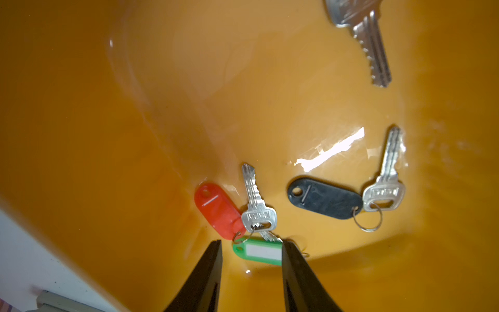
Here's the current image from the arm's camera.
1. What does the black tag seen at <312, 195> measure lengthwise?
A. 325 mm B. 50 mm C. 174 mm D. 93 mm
B
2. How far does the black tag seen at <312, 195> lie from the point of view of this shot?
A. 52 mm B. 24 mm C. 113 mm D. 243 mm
C
